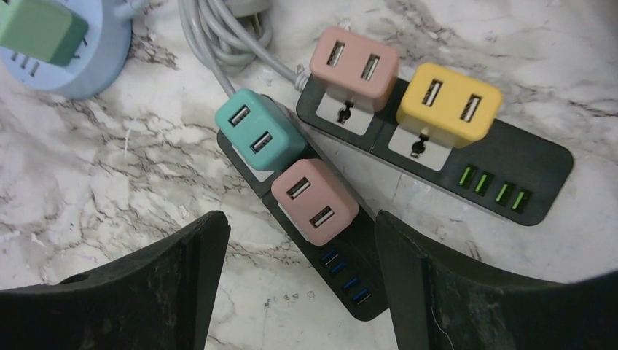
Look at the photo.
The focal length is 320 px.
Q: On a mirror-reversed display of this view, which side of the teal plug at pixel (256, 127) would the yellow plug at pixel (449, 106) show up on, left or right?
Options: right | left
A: left
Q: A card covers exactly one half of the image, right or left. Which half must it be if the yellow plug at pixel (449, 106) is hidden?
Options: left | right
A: right
